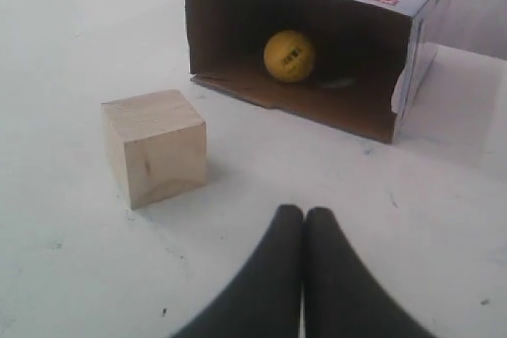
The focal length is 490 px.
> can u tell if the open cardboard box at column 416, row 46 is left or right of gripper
right
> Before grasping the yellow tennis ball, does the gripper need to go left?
yes
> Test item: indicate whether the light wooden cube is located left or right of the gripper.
left
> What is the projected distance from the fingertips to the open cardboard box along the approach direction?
33.5 centimeters
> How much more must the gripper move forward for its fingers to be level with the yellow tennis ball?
40.8 centimeters
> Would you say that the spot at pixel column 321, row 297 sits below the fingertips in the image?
yes
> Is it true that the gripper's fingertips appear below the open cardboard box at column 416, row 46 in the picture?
yes
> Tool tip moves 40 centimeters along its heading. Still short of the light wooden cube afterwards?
no
